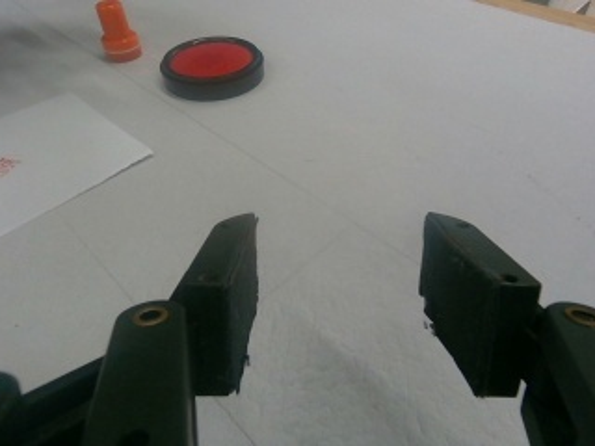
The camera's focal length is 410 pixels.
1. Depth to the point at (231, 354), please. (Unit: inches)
I'd estimate 2.9 inches.
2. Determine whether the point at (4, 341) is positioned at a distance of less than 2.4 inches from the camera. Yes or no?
no
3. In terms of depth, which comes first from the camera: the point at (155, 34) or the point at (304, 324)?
Looks like the point at (304, 324).
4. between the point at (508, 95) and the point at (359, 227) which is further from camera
It's the point at (508, 95).
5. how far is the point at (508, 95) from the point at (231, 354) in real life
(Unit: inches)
About 10.1 inches, straight-line.
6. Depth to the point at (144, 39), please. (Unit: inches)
12.7 inches from the camera.
